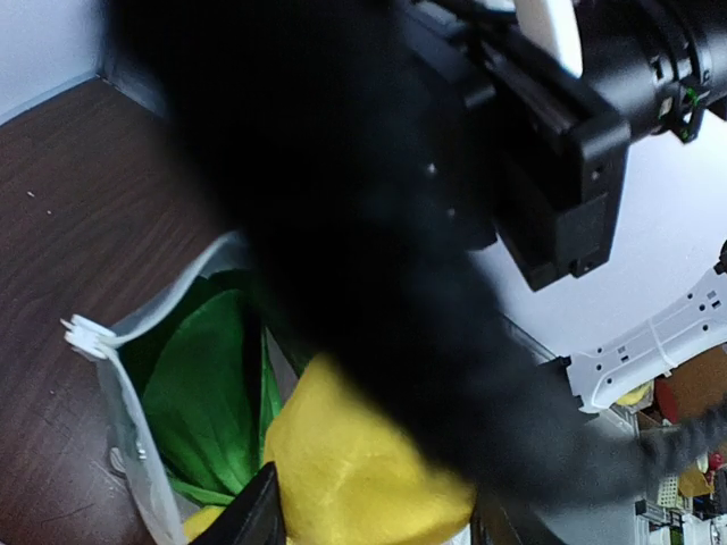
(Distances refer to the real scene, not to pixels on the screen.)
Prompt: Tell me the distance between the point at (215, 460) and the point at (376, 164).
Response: 13.5 cm

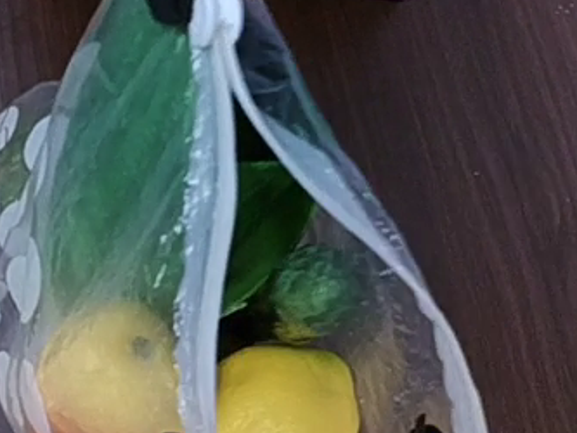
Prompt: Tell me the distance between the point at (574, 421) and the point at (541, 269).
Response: 12.9 cm

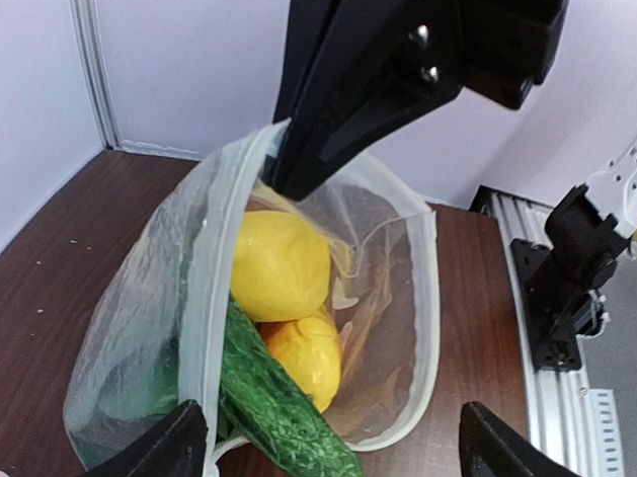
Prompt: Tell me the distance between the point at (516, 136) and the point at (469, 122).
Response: 8.0 cm

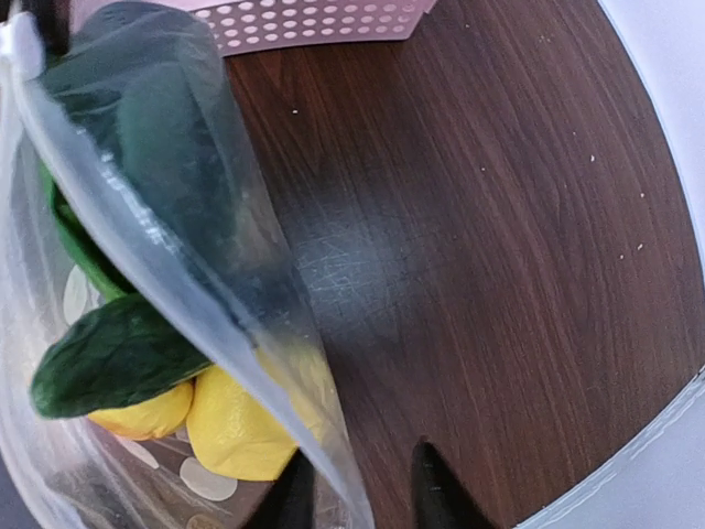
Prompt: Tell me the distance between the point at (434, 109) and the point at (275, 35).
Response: 14.4 cm

